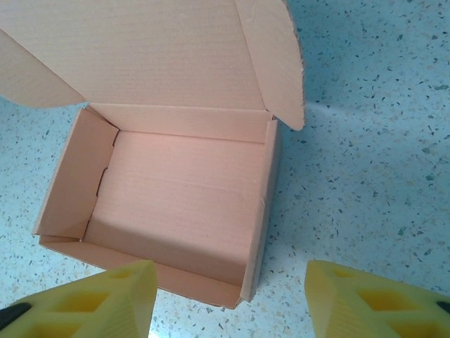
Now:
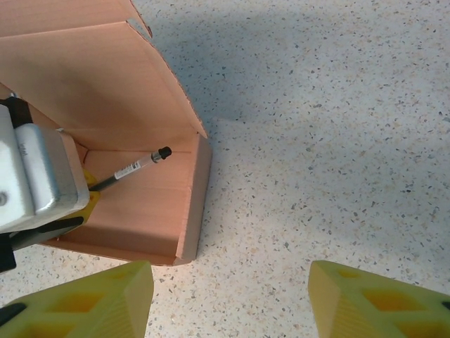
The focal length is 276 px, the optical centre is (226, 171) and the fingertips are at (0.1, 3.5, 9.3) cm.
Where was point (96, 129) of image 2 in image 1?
[132, 105]
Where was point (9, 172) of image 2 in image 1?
out of view
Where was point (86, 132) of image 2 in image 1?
[120, 108]
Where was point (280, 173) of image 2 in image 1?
[382, 181]
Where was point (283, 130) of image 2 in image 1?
[386, 120]
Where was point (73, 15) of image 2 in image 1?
out of view
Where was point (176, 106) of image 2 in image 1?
[251, 79]
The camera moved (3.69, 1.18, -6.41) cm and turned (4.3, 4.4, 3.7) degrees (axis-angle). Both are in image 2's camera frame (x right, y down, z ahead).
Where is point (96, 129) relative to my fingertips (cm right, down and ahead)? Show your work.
Match in image 1: (132, 105)
Lens distortion: small
Corrected for the turn = (132, 105) rotated by (-4.3, -4.4, -3.7) degrees = (106, 132)
Disparity in x = 106 - 96 = 10 px
Pixels from centre = 106 - 226 = -120 px
Depth = (focal length * move right - pixels from centre * move ahead) / disparity = (276 * 3.69 - (-120) * (-6.41)) / 10 = (1018.44 - 769.2) / 10 = 249.24 / 10 = 24.9 cm
Right of the camera = (x - centre x) * depth / focal length = (96 - 226) * 24.9 / 276 = -11.7 cm
Down from the camera = (y - centre y) * depth / focal length = (129 - 171) * 24.9 / 276 = -3.8 cm
From the fingertips = (right, down, depth) - fingertips = (-11.7, -3.8, 24.9) - (0.1, 3.5, 9.3) = (-11.8, -7.3, 15.6) cm
Would the fingertips close on that exact spot? no
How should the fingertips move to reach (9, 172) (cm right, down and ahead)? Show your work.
Match in image 1: out of view, so can't triangulate
Depth by eye ≈ 11.3 cm
Right of the camera = (x - centre x) * depth / focal length = (9 - 226) * 11.3 / 276 = -8.9 cm
Down from the camera = (y - centre y) * depth / focal length = (172 - 171) * 11.3 / 276 = 0.0 cm
From the fingertips = (right, down, depth) - fingertips = (-8.9, 0.0, 11.3) - (0.1, 3.5, 9.3) = (-9.0, -3.5, 2.0) cm
Would the fingertips close on that exact spot? no
